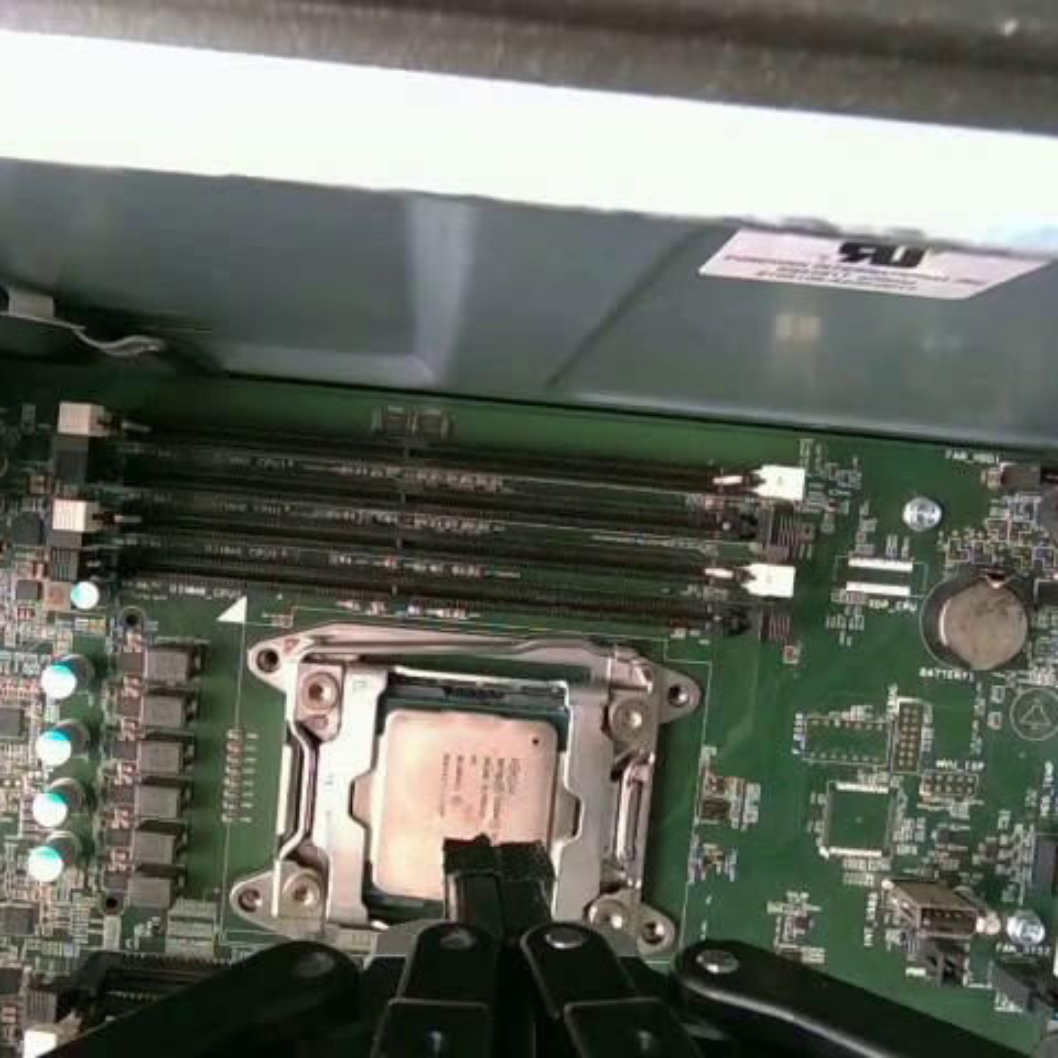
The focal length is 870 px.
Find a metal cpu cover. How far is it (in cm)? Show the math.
Position in the image: (408, 759)
Endpoints: (284, 779), (649, 804)
Apparent span = sqrt((649 - 284)^2 + (804 - 779)^2) = 366 px
Actual span ≈ 8.3 cm
Depth = focal length * actual span / apparent span = 870 * 8.3 / 366 = 19.7 cm
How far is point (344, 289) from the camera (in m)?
0.134
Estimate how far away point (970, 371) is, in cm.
13.3
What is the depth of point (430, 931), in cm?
11.1
